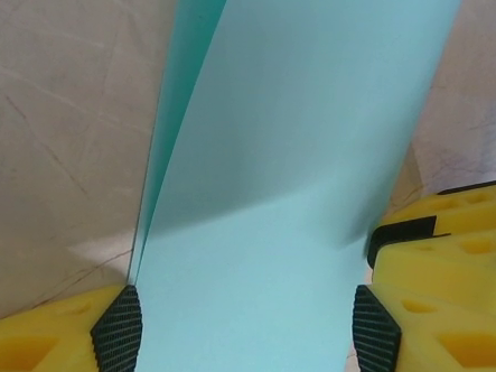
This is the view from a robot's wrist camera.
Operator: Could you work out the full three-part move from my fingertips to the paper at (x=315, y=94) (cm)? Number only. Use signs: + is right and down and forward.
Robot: (2, -3, 4)
